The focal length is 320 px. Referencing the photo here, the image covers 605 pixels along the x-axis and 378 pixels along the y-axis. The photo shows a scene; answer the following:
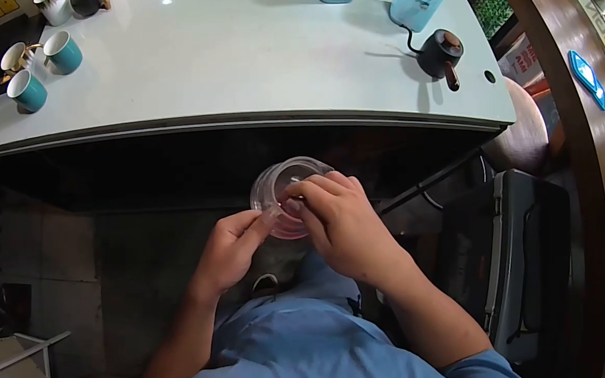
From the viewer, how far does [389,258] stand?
0.976 ft

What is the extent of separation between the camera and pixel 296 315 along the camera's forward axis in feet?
1.309

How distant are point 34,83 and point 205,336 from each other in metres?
0.608

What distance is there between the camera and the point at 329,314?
0.395 meters

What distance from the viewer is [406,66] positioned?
60.6 cm

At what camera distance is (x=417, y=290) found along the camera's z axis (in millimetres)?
303

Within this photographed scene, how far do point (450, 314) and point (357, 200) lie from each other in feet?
0.563

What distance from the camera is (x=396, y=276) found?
297mm

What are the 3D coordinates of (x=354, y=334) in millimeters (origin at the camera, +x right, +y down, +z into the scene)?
(62, 163, 331)

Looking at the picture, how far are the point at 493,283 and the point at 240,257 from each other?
670 millimetres

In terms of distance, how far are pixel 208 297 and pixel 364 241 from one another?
185 mm

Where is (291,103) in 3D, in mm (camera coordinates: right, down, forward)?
(-17, -152, 554)

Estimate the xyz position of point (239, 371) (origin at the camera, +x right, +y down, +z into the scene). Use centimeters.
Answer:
(-5.6, 17.7, 26.6)

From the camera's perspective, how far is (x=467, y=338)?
312 millimetres

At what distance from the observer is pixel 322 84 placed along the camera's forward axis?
22.36 inches

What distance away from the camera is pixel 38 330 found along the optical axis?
3.398 ft
